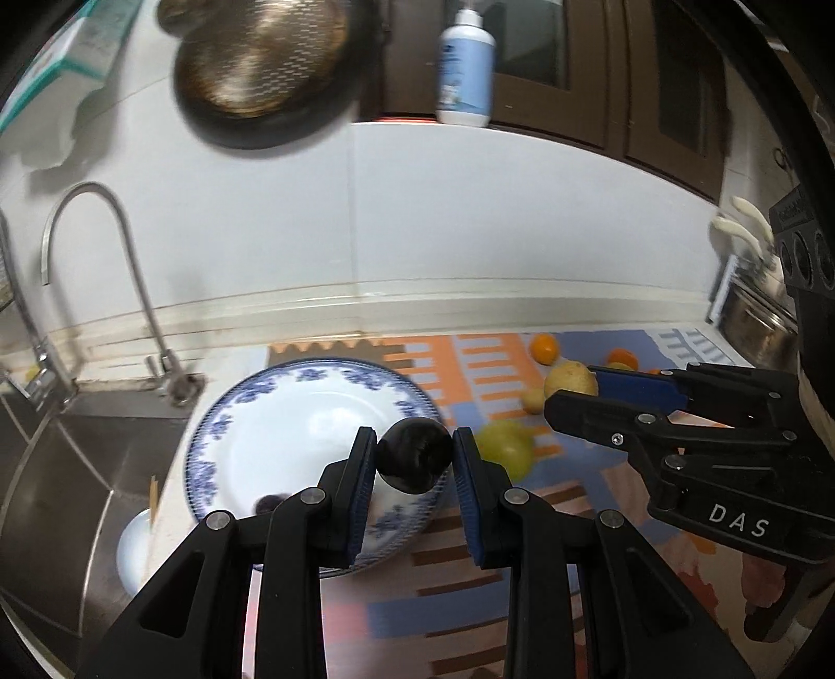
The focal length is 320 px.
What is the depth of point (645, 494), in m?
0.202
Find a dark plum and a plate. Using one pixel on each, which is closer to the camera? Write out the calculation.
Dark plum: at (415, 462), depth ≈ 11.2 cm
Plate: at (293, 418), depth ≈ 26.8 cm
Depths: 11.2 < 26.8
Answer: dark plum
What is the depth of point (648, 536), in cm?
16.9
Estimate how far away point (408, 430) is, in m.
0.121
